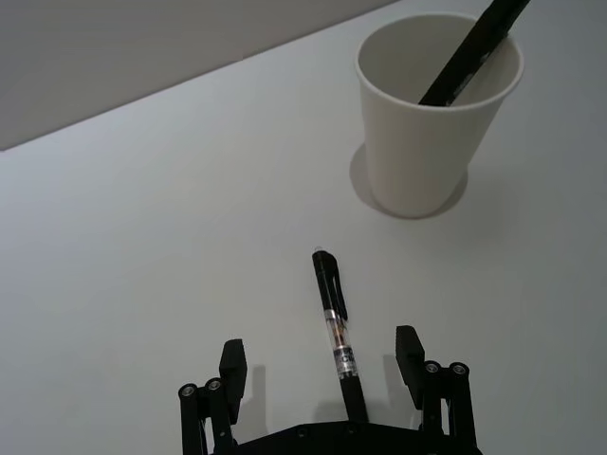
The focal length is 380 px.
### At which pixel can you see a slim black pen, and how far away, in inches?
(333, 321), 9.3 inches

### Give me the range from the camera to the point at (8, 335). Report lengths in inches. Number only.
10.1

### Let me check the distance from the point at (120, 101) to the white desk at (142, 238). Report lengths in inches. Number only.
6.9

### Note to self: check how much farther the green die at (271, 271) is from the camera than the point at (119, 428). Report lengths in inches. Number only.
not in this picture

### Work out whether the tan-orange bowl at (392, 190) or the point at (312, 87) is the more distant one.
not in this picture

